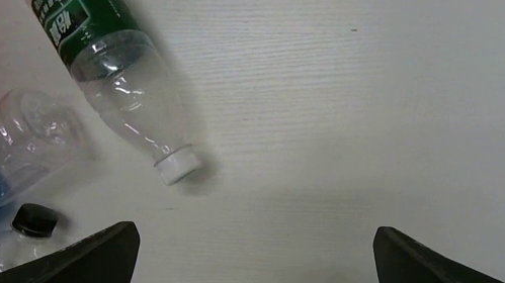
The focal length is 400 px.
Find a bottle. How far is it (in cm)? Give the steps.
Position in the image: (112, 60)
Edge pixels: (70, 72), (140, 29)
Span in pixels = sqrt((140 - 70)^2 + (72 - 29)^2) = 82 px
Physical span ≈ 5.9 cm
Depth = focal length * physical span / span in pixels = 400 * 5.9 / 82 = 28.8 cm
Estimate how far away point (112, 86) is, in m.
0.283
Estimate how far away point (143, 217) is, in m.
0.344
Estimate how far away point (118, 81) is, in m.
0.282
